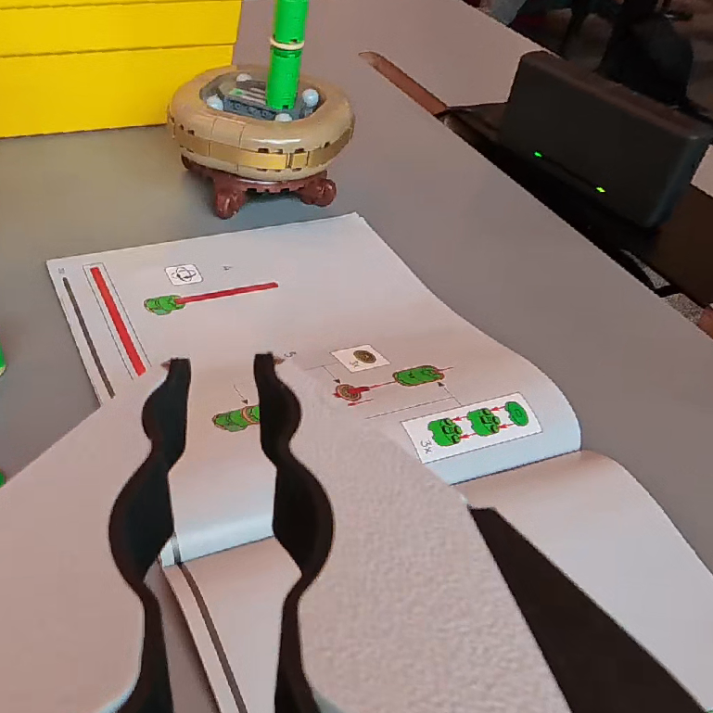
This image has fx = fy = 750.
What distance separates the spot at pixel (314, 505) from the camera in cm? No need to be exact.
10 cm
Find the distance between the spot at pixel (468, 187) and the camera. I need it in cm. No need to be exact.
49 cm
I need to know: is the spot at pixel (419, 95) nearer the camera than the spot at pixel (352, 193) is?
no
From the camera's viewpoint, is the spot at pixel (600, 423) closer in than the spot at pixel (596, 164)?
yes
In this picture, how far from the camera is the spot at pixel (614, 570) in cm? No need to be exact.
27 cm
